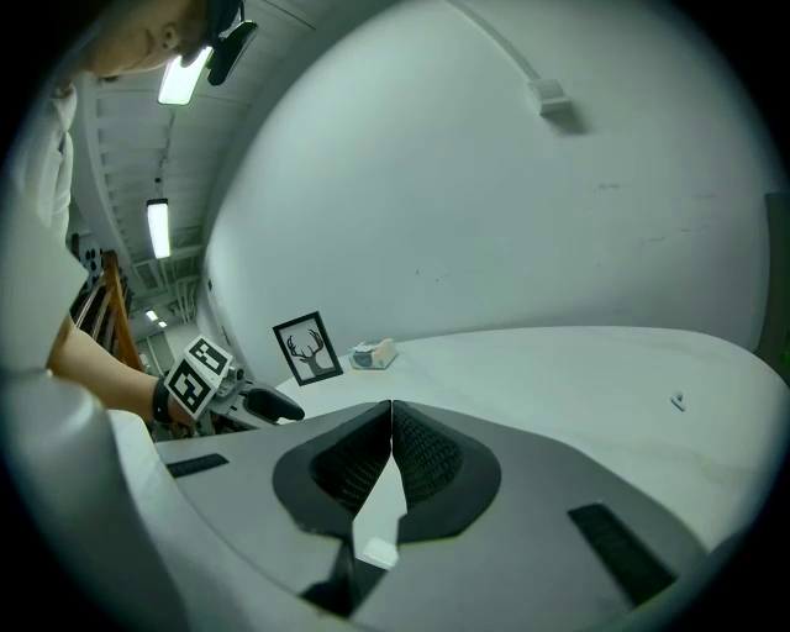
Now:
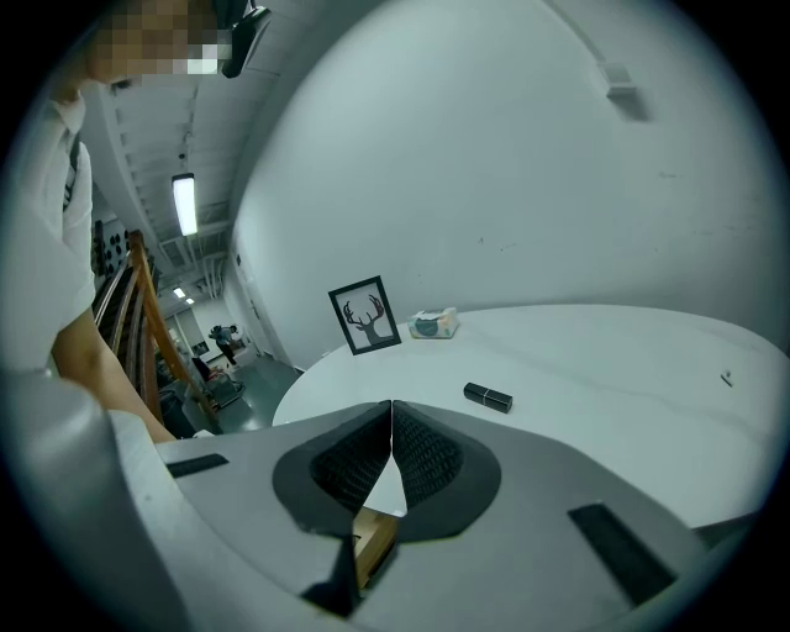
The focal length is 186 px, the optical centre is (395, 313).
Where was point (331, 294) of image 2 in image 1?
[275, 329]
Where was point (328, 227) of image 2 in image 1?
[287, 259]
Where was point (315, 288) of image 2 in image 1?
[278, 316]
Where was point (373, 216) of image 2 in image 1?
[324, 250]
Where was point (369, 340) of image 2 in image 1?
[313, 371]
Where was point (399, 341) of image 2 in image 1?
[340, 372]
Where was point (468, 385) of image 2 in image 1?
hidden
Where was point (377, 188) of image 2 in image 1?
[326, 223]
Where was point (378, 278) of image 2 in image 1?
[316, 313]
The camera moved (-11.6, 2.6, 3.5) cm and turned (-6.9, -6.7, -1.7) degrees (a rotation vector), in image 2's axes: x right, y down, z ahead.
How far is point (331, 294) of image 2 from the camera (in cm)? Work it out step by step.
Same point in image 1: (275, 329)
Lens distortion: too large to triangulate
Estimated depth ≈ 49.9 cm
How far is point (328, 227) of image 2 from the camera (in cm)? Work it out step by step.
Same point in image 1: (287, 259)
Lens distortion: too large to triangulate
Estimated depth ≈ 88.0 cm
